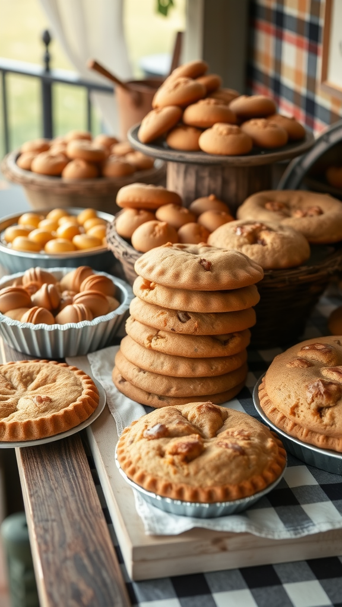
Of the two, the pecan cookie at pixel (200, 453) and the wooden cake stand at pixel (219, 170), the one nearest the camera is the pecan cookie.
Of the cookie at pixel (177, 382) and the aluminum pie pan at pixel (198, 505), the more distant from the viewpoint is the cookie.
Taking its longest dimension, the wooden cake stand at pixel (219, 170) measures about 235 millimeters.
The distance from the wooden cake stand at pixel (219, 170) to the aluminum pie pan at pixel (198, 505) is 525 millimeters.
